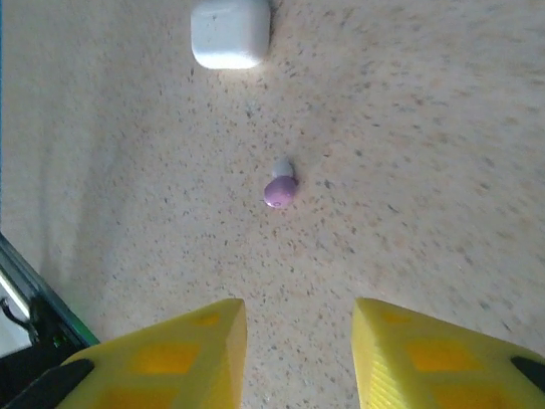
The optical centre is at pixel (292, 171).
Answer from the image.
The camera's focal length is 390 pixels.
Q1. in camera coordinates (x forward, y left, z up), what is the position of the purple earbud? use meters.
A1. (0.228, 0.007, -0.011)

